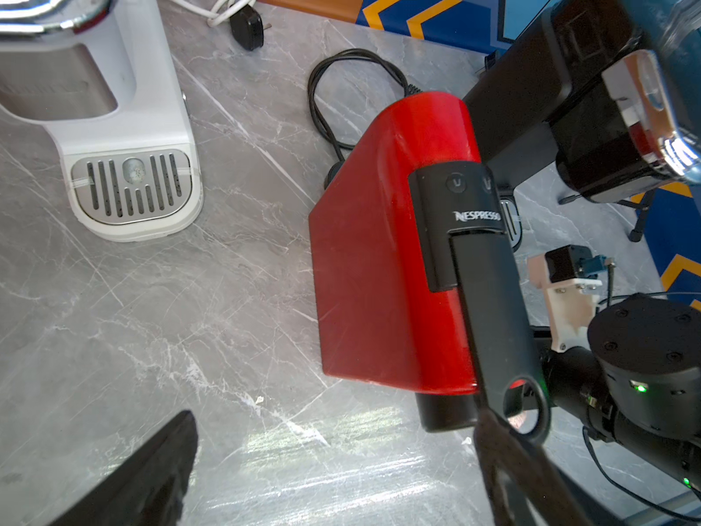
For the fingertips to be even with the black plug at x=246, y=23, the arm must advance 0.389 m.
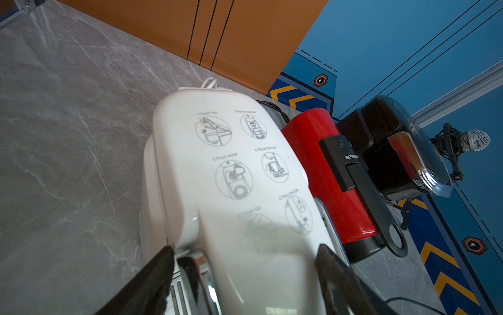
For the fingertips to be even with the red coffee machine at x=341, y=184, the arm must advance 0.121 m.
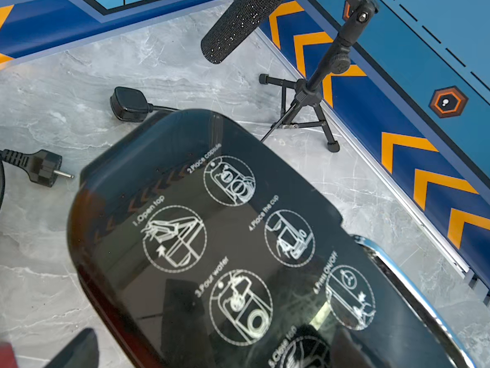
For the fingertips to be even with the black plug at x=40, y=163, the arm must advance 0.225 m.
